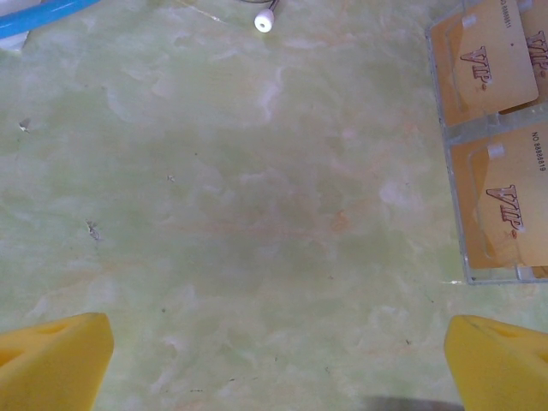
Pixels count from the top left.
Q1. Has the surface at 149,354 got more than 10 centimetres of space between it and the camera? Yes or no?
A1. yes

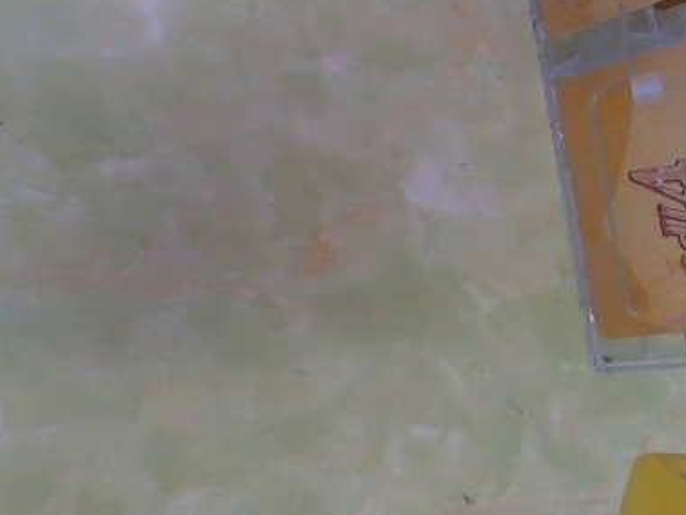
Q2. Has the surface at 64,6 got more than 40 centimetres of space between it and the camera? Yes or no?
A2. no

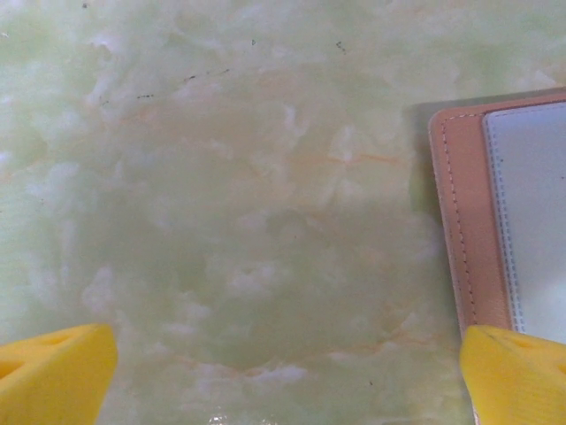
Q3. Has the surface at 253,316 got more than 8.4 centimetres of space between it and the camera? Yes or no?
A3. yes

